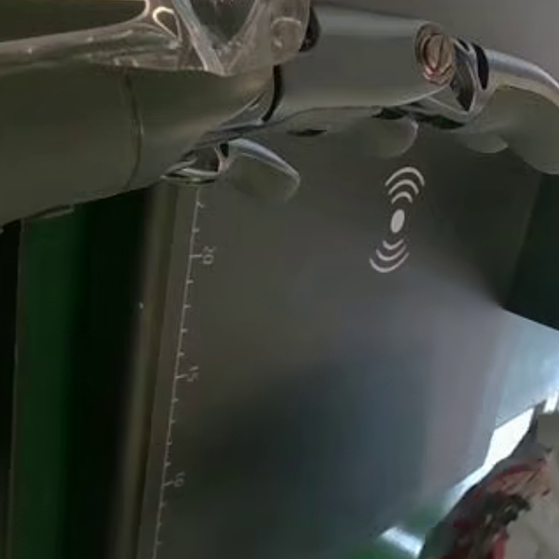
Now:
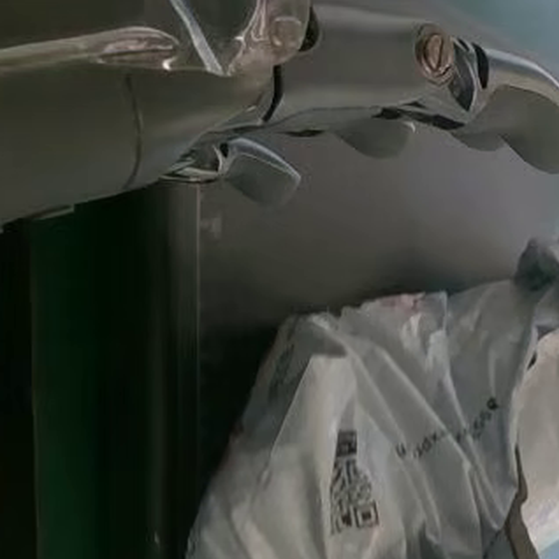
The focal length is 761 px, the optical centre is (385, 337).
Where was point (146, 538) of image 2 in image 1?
[134, 301]
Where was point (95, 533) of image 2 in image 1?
[81, 287]
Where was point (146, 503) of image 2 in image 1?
[138, 266]
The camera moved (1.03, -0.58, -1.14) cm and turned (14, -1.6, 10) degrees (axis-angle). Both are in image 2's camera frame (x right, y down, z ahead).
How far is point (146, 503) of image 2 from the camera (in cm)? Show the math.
Match in image 1: (138, 266)
Lens distortion: small
Corrected for the turn = (138, 266) rotated by (-14, 1.6, -10) degrees = (166, 495)
Disparity in x = 166 - 146 = 20 px
Pixels from centre = 166 - 385 = -219 px
Depth = (focal length * move right - pixels from centre * move ahead) / disparity = (761 * 1.03 - (-219) * (-1.14)) / 20 = (783.83 - 249.66) / 20 = 534.17 / 20 = 26.7 cm
